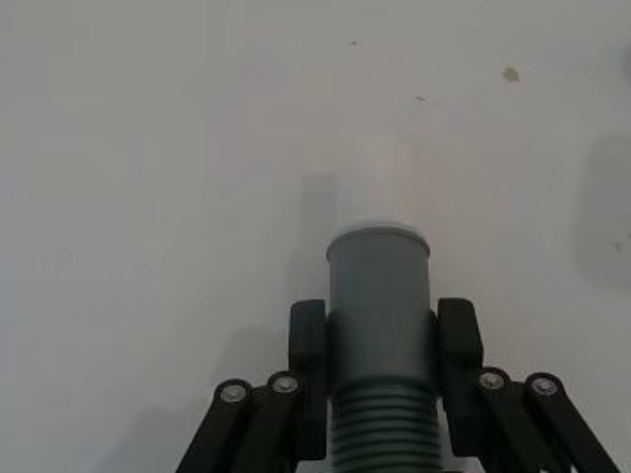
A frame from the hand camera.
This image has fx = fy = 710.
the short dark grey ribbed tube seen at x=377, y=280 z-depth (cm):
16.3
the spot at pixel x=599, y=412 range from camera (cm):
16.6
Distance (the short dark grey ribbed tube seen at x=377, y=280, the spot at pixel x=404, y=443) (cm):
3.8
the spot at pixel x=380, y=443 distance from the spot at pixel x=599, y=412 (cm):
6.0
the spot at pixel x=409, y=427 observed depth (cm):
14.6
